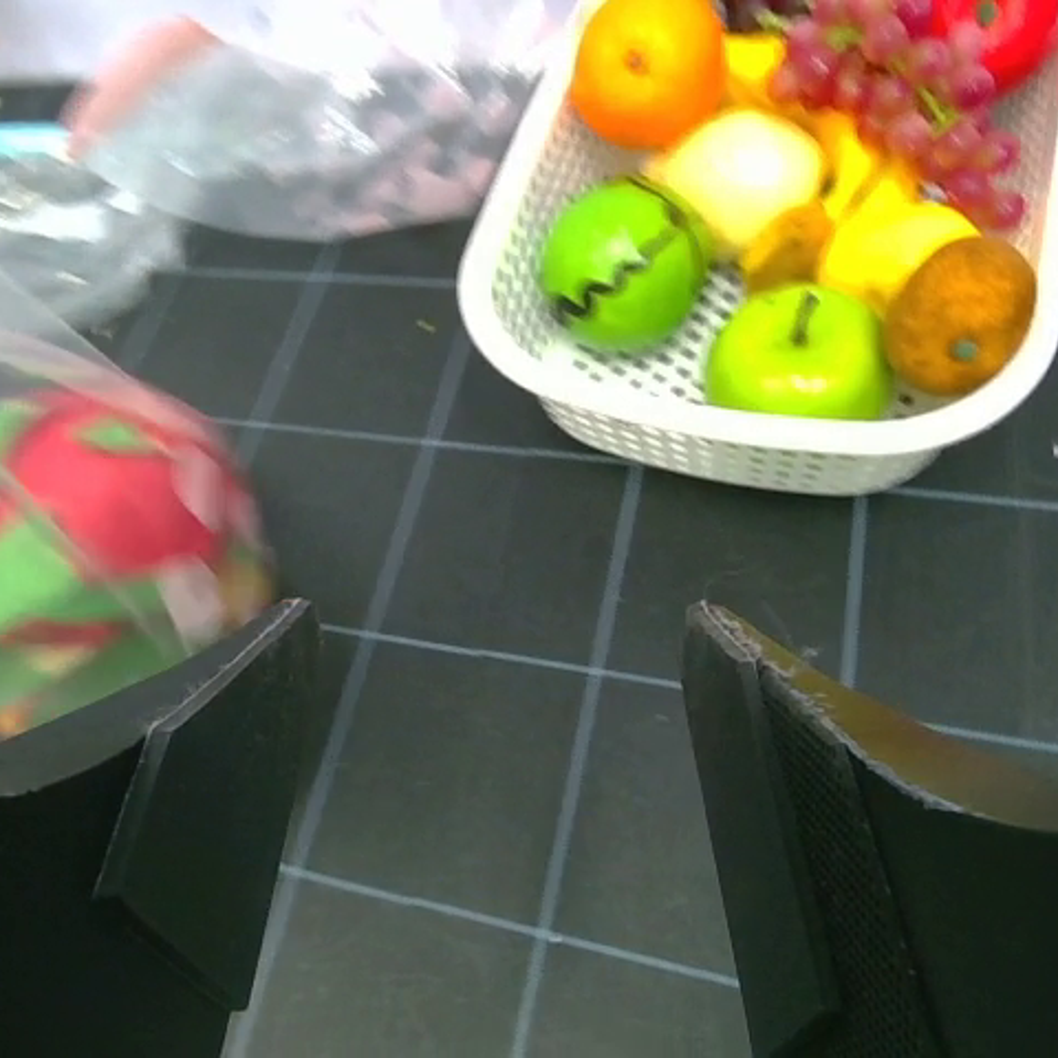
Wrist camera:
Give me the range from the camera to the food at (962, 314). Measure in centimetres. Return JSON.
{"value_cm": 30.4}

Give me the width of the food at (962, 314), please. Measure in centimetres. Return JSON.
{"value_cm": 4.6}

